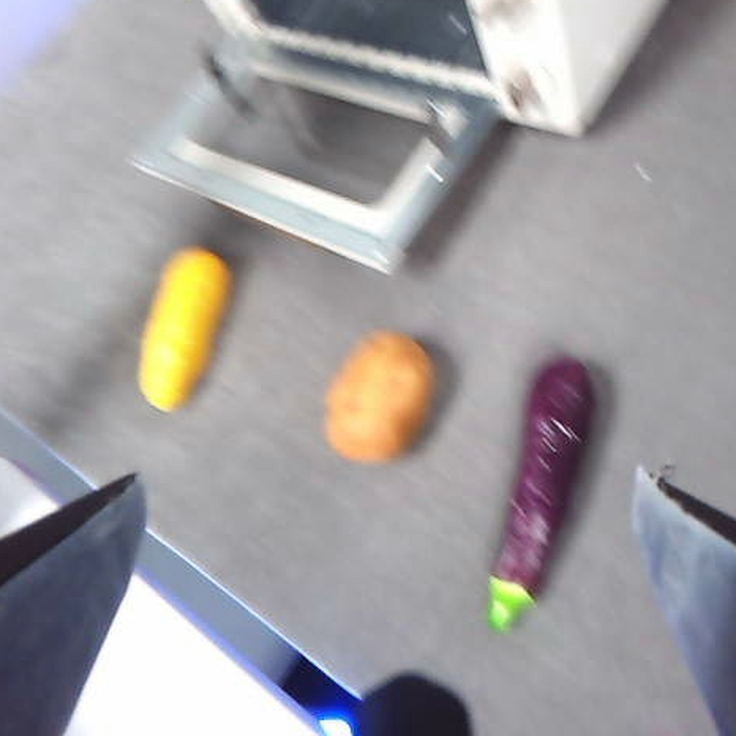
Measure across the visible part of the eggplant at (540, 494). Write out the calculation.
True span ≈ 3.6 cm
Edge pixels: (511, 488), (572, 501)
Span in the image = √((572 − 511)² + (501 − 488)²) = 62 px
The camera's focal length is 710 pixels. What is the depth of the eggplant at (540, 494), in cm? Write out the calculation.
Distance from the camera = focal length × true span ÷ span in the image = 710 × 3.6 ÷ 62 = 41.2 cm
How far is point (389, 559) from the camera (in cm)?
46.8
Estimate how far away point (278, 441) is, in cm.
52.9
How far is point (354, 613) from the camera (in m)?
0.46
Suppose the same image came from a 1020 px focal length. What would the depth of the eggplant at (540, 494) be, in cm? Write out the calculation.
Distance from the camera = focal length × true span ÷ span in the image = 1020 × 3.6 ÷ 62 = 59.2 cm
